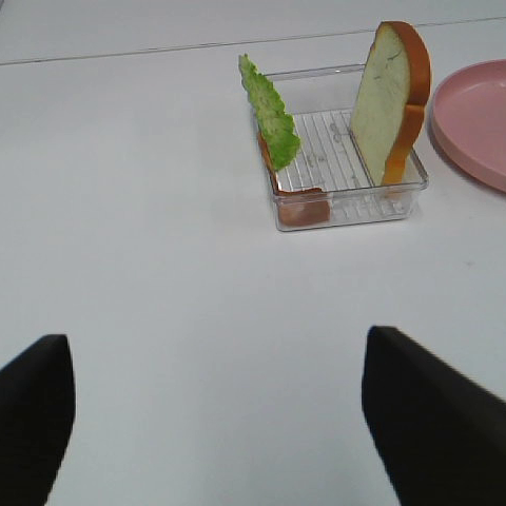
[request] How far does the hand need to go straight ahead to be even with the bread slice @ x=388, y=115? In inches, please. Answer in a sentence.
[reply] The bread slice @ x=388, y=115 lies ahead of the gripper tips, along the gripper axis, by 14.2 inches.
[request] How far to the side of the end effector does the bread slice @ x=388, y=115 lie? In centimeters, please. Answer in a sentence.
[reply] The left/right gap between the gripper fingers and the bread slice @ x=388, y=115 measures 15.8 centimeters right.
